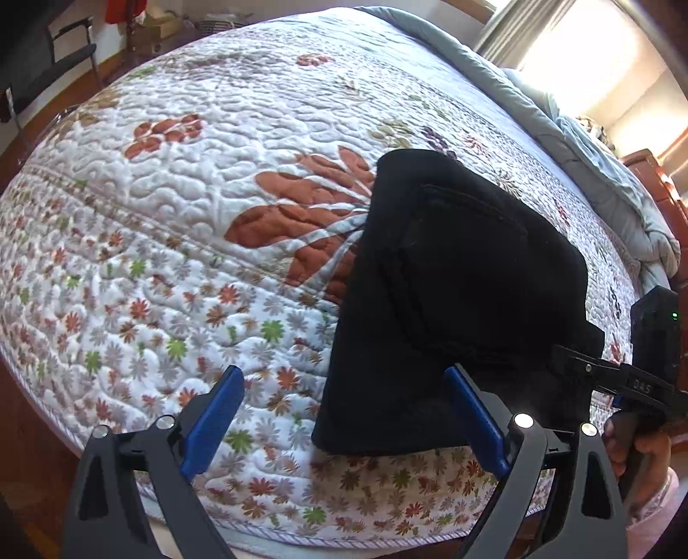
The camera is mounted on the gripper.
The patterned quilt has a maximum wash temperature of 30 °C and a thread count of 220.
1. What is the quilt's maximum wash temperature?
30 °C
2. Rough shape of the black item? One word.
Rectangular
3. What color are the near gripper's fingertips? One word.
Blue
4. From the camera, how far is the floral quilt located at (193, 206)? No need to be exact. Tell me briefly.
I'd say 15cm.
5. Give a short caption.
Dark folded fabric on a bed
